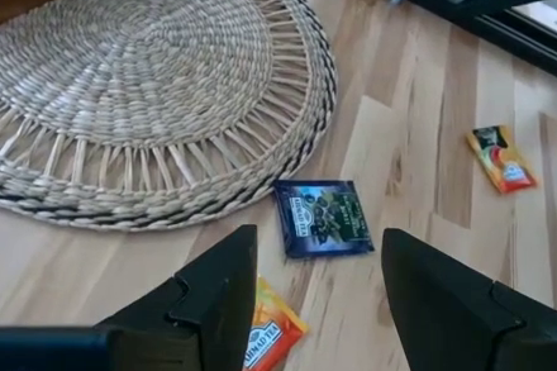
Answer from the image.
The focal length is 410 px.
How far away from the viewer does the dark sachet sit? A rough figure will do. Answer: 33 centimeters.
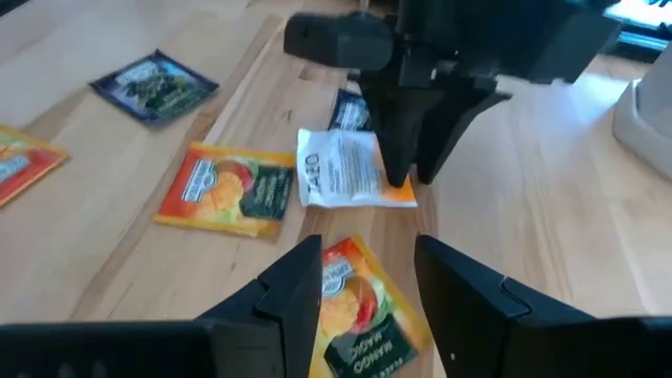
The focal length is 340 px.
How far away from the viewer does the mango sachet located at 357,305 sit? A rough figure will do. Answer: 19 centimeters.
